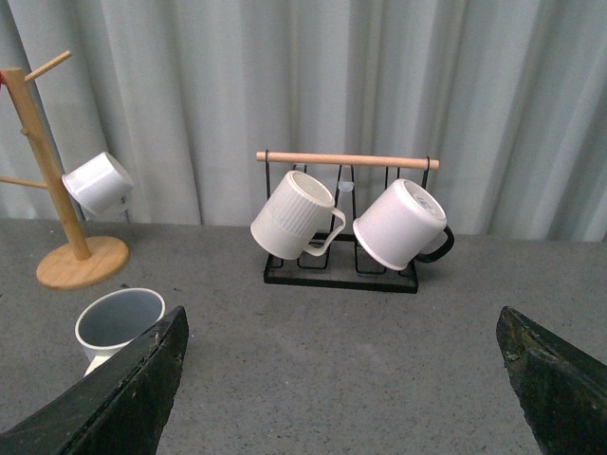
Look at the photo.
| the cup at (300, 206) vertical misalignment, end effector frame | Down: 13.8cm. |
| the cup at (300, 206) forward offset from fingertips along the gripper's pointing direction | 34.7cm. |
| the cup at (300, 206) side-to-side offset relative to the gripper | Left: 1.4cm. |
